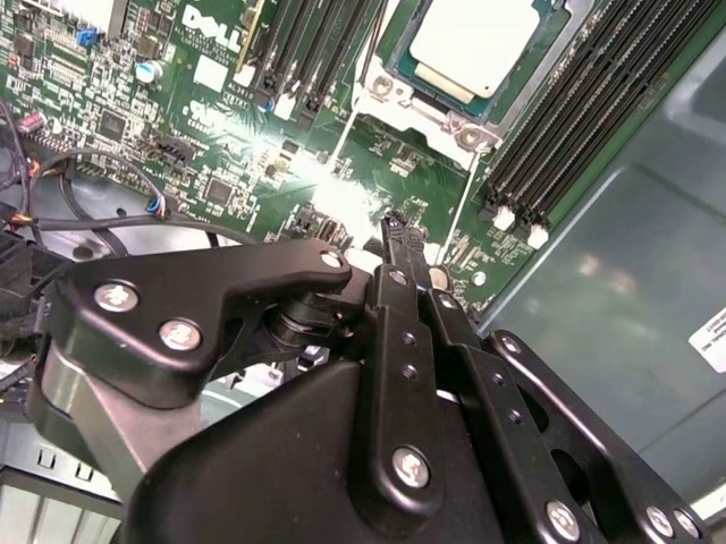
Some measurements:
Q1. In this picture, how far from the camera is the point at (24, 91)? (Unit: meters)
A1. 0.210

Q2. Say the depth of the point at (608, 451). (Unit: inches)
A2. 3.8

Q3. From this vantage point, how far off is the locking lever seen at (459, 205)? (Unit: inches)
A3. 9.1

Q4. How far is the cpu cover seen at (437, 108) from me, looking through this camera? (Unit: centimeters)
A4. 20.1

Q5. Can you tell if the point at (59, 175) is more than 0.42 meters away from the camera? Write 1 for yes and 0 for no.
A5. 0

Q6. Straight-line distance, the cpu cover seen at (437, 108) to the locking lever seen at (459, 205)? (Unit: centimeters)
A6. 5.2

